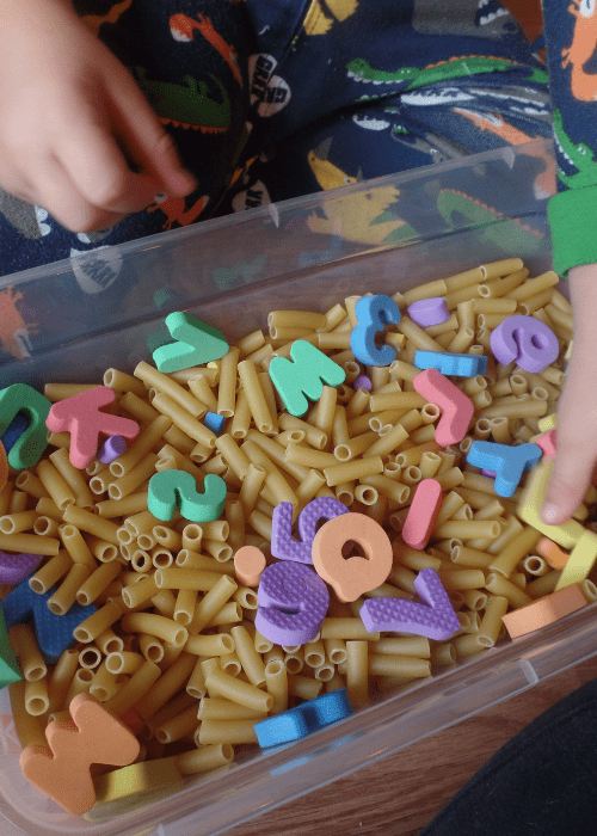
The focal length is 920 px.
Let's figure out how wide the foam letter at (78, 754) is.
Options: 55 mm | 79 mm | 38 mm | 115 mm
38 mm

Set the gripper width for the pink foam letter at (87, 423): how wide is it?
Options: 39 mm | 83 mm
39 mm

how far the foam letter m at (303, 375) from the foam letter at (78, 754)
Options: 42 mm | 199 mm | 19 mm | 91 mm
199 mm

farther from camera: the foam letter m or the foam letter at (78, 754)?
Options: the foam letter | the foam letter m
the foam letter m

